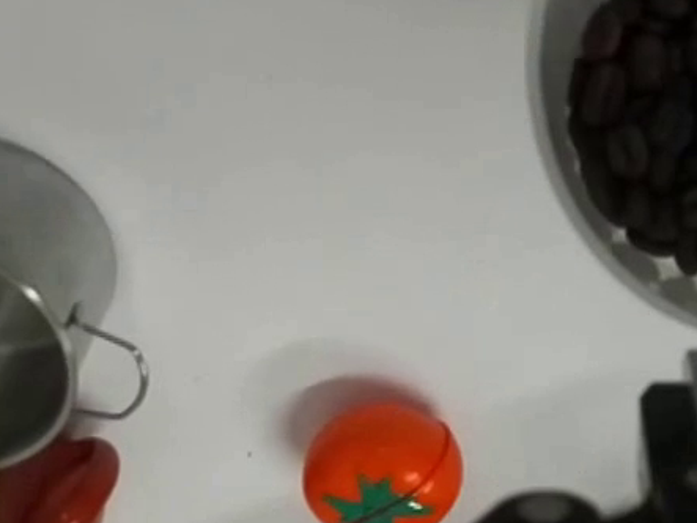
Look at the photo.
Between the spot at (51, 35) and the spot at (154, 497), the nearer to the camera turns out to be the spot at (51, 35).
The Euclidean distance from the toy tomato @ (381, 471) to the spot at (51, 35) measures 7.4 in.
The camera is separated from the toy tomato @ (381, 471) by 17.4 in.
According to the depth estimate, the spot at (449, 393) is 18.1 in from the camera.
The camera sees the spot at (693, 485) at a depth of 4.8 in.
